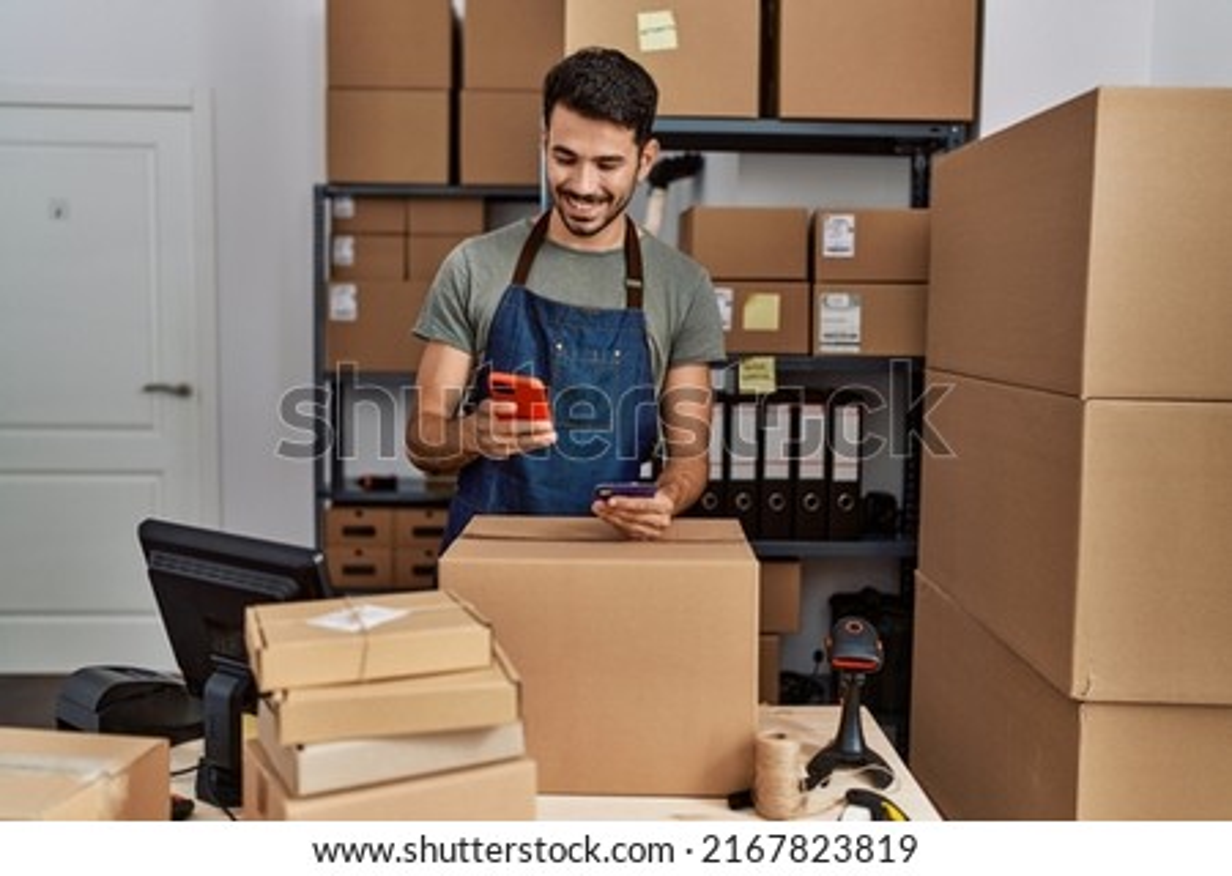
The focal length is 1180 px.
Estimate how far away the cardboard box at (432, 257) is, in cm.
341.4
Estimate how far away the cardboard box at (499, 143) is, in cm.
337.3
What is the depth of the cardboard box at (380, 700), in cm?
87.2
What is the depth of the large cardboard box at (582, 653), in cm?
119.3
